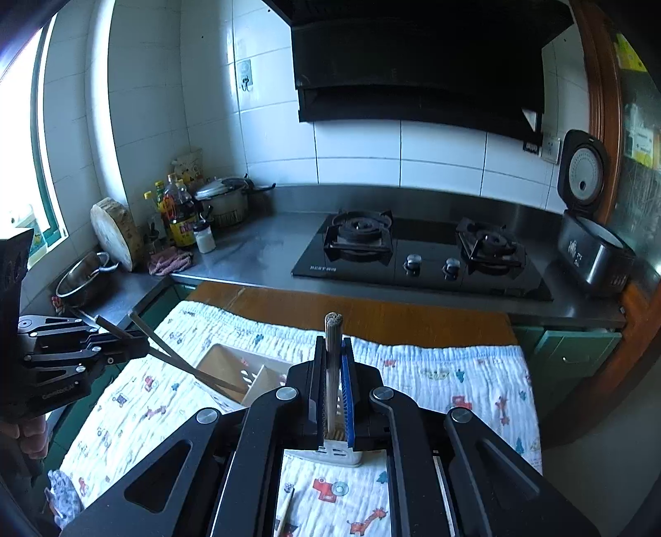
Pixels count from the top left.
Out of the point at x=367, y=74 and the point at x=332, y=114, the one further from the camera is the point at x=332, y=114.
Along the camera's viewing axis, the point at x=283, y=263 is 73 cm out.
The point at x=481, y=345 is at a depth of 42 cm.
